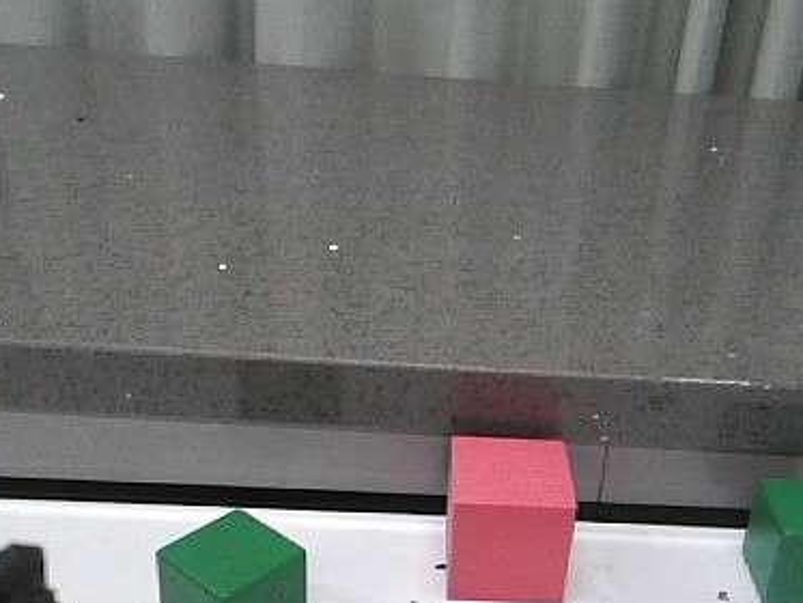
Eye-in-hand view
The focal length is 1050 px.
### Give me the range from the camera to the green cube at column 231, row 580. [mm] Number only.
454

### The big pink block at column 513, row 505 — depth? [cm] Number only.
49.9

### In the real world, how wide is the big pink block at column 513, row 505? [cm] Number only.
6.0

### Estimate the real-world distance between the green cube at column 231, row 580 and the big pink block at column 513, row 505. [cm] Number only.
13.4

